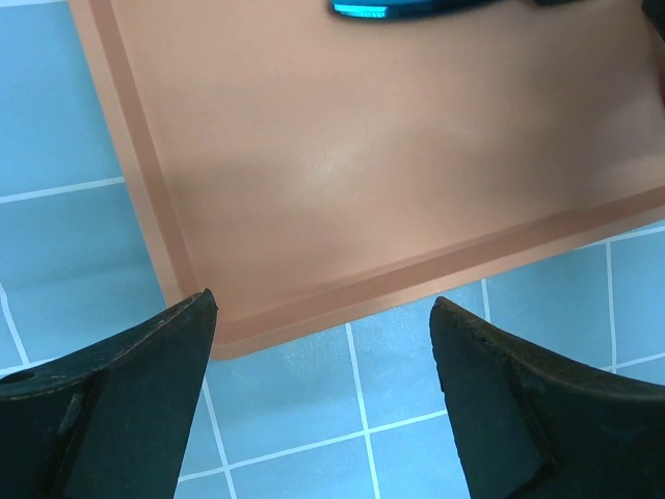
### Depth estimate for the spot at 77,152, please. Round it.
19 centimeters

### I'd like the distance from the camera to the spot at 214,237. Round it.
19 centimeters

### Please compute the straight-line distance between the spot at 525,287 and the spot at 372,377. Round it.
10 centimeters

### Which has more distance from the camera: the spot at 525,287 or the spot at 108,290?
The spot at 525,287

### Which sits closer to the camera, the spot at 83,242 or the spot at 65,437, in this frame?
The spot at 65,437

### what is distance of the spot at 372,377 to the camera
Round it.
23 centimeters

